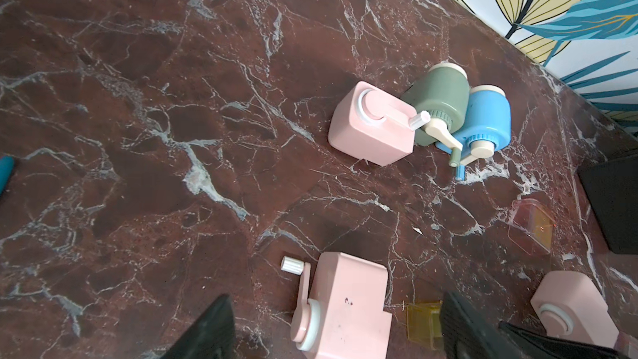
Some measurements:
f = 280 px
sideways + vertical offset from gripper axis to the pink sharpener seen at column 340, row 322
right 0.001 metres, down 0.129 metres
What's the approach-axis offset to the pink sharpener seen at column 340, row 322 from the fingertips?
~0.075 metres
